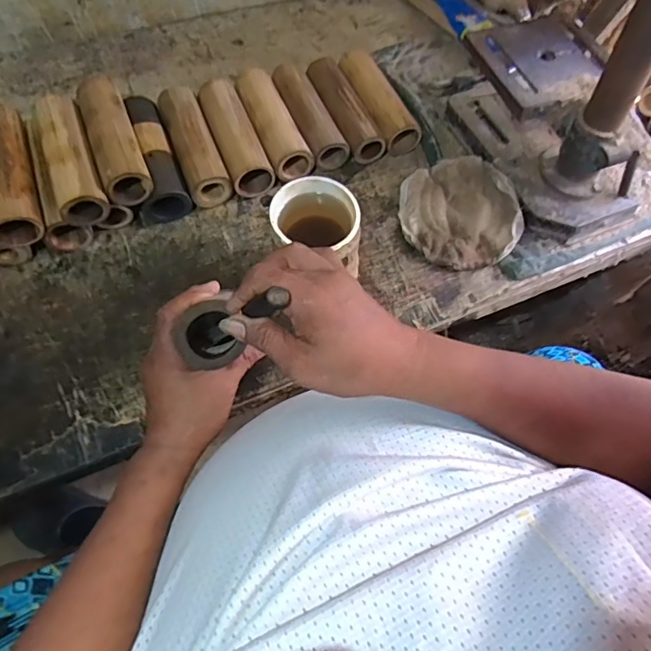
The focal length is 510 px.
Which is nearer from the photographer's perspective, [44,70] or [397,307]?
[397,307]

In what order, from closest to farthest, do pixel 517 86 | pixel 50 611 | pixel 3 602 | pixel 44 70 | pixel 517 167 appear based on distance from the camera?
pixel 50 611, pixel 3 602, pixel 517 86, pixel 517 167, pixel 44 70

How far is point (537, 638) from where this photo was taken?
23.3 centimetres

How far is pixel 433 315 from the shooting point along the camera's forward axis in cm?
61.4

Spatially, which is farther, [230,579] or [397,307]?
[397,307]

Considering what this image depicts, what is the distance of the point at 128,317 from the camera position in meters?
0.621

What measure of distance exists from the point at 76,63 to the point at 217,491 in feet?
2.472

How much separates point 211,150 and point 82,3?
0.396 m

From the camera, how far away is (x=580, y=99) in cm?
58.4

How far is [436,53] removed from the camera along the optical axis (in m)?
0.817

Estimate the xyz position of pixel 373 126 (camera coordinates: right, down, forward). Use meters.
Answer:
(0.068, -0.280, 0.700)

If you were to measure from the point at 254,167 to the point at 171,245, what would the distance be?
5.63 inches

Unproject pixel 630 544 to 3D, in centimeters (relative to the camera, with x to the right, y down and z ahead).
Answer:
(15.1, 10.8, 24.8)

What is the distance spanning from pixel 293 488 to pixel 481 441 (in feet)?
0.428

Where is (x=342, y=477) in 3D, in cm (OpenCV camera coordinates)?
(1.2, 9.5, 32.7)

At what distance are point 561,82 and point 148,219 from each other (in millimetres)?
550

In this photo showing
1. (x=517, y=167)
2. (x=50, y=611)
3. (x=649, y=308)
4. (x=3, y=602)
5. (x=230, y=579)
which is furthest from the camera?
(x=649, y=308)

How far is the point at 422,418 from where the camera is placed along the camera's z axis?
1.221 ft

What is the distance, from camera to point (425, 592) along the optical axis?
0.867 feet

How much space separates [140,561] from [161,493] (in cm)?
5.0

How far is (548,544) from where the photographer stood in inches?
10.38

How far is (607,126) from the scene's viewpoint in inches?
21.82
